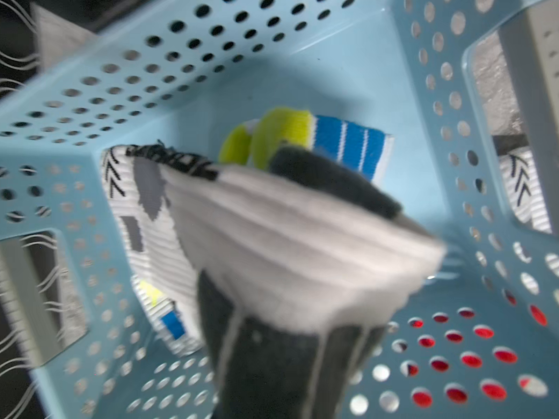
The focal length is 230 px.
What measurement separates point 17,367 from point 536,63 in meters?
0.466

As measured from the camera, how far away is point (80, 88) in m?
0.127

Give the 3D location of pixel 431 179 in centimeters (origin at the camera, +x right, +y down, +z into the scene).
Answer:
(10.3, -1.9, 16.3)

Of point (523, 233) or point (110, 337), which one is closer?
point (523, 233)

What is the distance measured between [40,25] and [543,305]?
16.23 inches

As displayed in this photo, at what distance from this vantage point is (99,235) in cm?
19.6

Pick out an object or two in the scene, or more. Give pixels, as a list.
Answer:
- white sock (284, 247)

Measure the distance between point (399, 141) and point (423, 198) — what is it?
0.040 meters

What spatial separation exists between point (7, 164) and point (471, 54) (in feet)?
0.909

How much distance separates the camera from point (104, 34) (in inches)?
4.08

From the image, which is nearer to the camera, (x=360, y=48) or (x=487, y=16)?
(x=487, y=16)

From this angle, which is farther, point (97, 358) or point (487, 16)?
point (97, 358)

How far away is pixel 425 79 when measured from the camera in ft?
0.465

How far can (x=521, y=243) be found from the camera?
0.114 m

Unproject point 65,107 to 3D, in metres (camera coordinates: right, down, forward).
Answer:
(-0.133, -0.059, 0.137)

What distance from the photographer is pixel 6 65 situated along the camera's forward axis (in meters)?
0.231

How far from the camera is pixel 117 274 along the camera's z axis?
203 mm

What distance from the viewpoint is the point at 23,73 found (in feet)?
0.805
